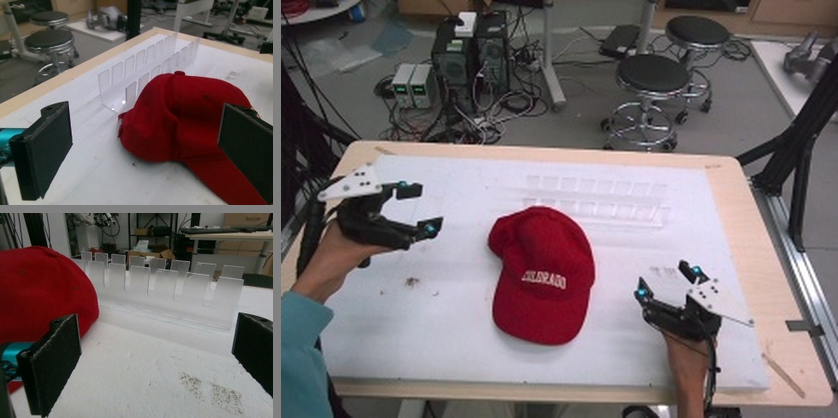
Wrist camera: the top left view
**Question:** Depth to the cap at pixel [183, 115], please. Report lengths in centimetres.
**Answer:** 25.0 centimetres or so.

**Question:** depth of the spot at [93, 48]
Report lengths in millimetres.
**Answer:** 2052 millimetres.

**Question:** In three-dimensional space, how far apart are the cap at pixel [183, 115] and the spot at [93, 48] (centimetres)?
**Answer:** It comes to 198.6 centimetres.

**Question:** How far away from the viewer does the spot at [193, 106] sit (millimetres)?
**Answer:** About 245 millimetres.

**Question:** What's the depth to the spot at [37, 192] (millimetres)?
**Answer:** Its depth is about 64 millimetres.

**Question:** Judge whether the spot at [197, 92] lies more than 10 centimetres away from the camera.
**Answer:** yes

